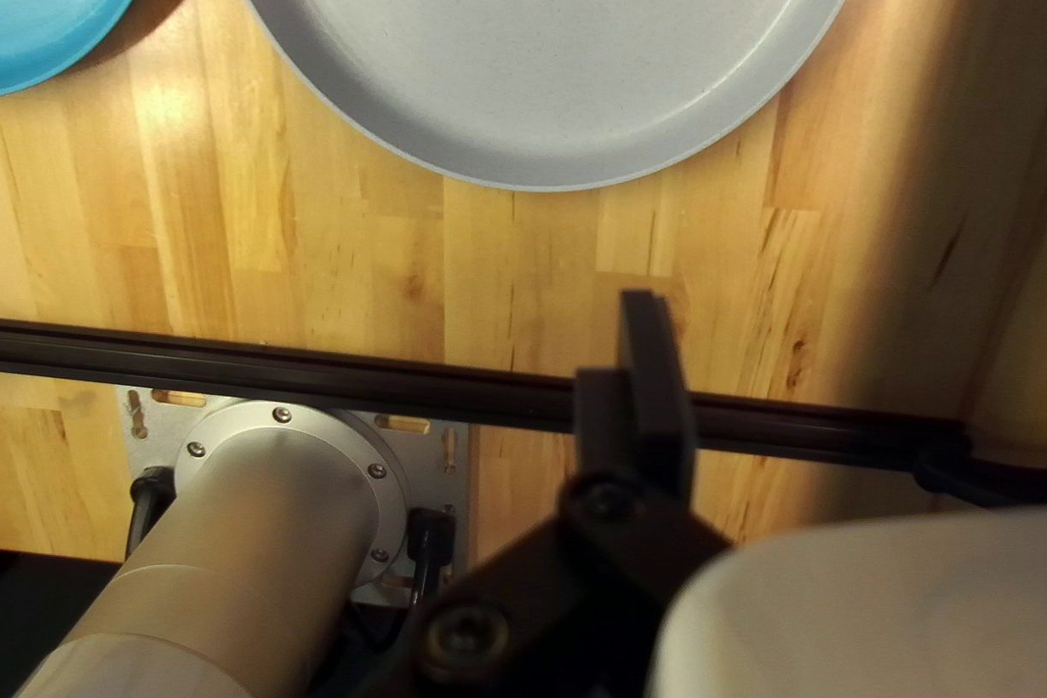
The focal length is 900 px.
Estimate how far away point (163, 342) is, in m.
0.457
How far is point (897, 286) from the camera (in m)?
0.404
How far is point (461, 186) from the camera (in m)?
0.406
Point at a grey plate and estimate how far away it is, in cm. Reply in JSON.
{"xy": [546, 30], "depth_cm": 36.6}
